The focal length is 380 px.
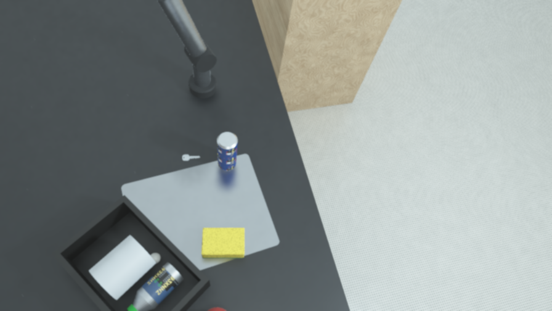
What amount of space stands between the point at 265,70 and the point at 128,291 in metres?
0.785

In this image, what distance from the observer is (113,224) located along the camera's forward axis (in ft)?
3.205

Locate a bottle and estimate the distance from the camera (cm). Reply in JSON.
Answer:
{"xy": [156, 289], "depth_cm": 87.0}

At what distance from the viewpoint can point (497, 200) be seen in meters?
2.021

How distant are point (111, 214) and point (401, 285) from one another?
52.99 inches

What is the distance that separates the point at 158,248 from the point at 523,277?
69.05 inches

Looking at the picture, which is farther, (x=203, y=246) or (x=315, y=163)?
(x=315, y=163)

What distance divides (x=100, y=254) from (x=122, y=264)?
146 millimetres

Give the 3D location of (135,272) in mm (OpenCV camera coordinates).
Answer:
(-312, 259, 849)

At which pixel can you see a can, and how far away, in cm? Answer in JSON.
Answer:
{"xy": [227, 150], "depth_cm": 99.1}

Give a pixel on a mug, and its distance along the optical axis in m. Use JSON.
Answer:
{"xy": [122, 267], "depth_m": 0.835}

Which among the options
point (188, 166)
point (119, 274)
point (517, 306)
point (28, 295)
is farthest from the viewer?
point (517, 306)

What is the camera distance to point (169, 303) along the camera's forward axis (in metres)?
0.910

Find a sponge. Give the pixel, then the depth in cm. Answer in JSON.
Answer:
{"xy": [223, 242], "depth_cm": 95.8}

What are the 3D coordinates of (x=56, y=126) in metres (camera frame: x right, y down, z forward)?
(-0.630, -0.082, 1.101)

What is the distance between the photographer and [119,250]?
2.803 feet

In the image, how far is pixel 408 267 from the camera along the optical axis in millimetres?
1791

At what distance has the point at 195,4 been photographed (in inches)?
55.34

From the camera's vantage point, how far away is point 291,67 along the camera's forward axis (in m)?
1.799

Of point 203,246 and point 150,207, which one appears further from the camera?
point 150,207

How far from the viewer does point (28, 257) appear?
925 millimetres
